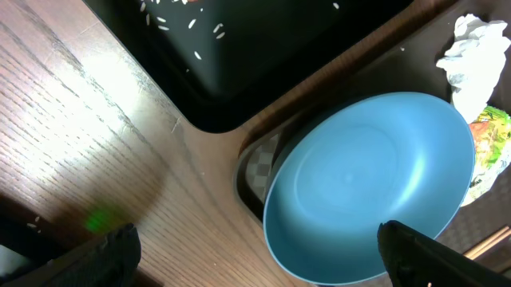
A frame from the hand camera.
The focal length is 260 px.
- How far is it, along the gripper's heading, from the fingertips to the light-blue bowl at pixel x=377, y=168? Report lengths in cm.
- 16.1 centimetres
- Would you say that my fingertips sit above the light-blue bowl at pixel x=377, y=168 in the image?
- no
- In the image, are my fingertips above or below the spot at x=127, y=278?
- above
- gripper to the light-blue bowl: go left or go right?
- right
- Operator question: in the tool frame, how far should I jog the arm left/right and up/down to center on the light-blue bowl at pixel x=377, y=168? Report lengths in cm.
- 12.5 centimetres right / 7.0 centimetres down
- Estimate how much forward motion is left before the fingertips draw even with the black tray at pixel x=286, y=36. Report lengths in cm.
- 14.6 centimetres
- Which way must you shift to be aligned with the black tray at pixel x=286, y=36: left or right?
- right
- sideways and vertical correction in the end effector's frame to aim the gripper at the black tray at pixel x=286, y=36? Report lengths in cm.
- 2.2 centimetres right / 5.9 centimetres up
